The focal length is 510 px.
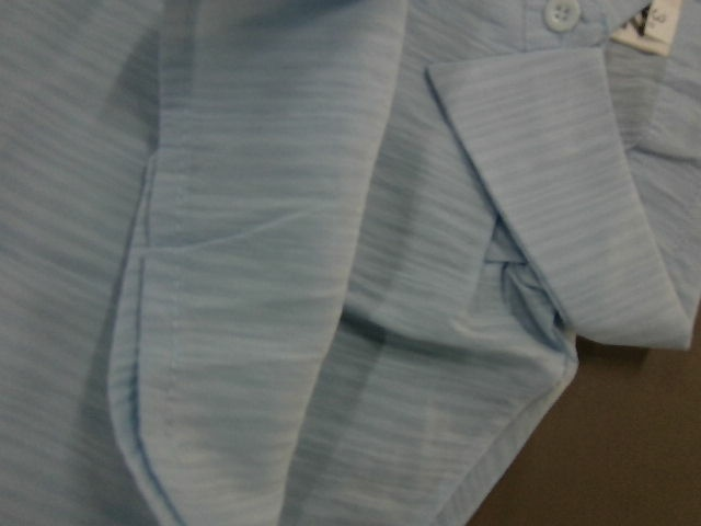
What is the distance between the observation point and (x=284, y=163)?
0.14m

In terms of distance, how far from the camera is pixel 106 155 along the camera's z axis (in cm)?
14.1

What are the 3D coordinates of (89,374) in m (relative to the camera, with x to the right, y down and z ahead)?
(-0.071, 0.030, 0.136)

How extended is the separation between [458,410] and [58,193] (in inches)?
5.19

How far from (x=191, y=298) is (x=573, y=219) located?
4.85 inches

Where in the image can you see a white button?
(562,14)

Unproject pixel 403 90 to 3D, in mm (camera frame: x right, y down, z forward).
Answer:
(16, -54, 161)

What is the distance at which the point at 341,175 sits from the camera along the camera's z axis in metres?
0.14

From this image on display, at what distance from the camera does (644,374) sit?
0.577ft

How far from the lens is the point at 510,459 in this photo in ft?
0.53

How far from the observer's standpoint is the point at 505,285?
16.2cm

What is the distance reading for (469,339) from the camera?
0.520 ft

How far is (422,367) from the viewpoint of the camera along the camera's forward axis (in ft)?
0.51

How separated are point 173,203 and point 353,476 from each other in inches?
3.73

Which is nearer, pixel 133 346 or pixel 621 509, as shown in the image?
pixel 133 346

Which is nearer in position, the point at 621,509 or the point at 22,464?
the point at 22,464

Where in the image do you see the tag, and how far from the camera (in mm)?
(652, 27), 183 mm

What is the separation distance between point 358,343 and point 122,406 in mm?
67
